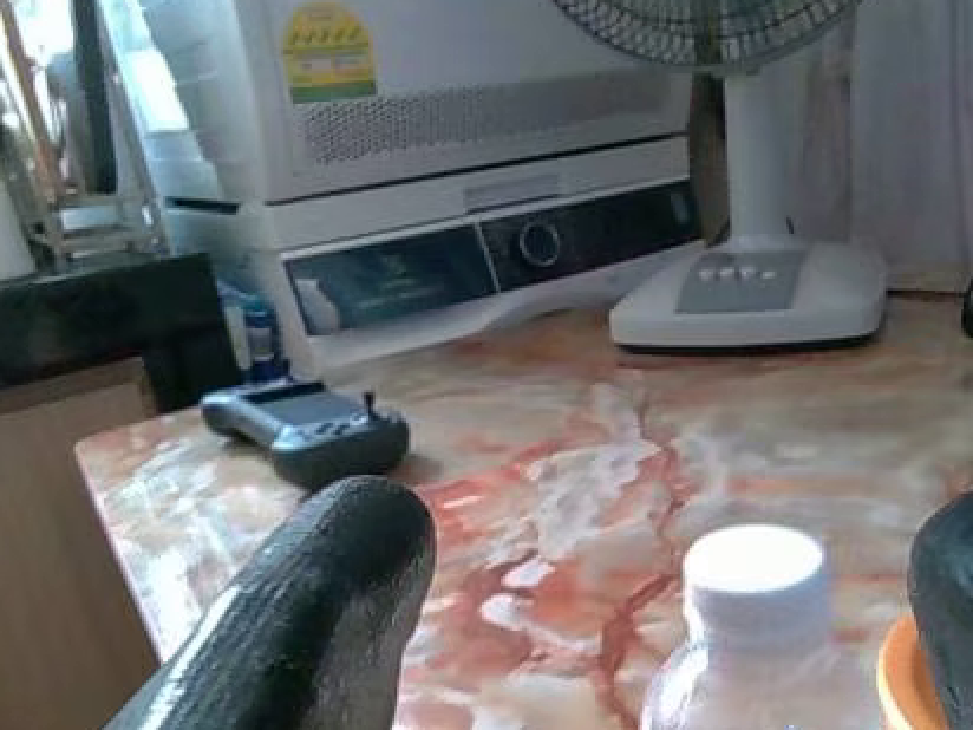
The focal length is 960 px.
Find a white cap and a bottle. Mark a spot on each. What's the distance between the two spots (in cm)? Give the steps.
White cap: pixel (754, 579), depth ≈ 18.7 cm
Bottle: pixel (761, 721), depth ≈ 19.1 cm
Offset in the image plane ≈ 2.9 cm
Depth offset = 19.1 - 18.7 = 0.4 cm
Distance = √(offset in the image plane² + depth offset²) = √(2.9² + 0.4²) = 2.9 cm
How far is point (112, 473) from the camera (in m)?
0.71
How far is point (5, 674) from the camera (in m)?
1.05
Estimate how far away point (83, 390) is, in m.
1.00
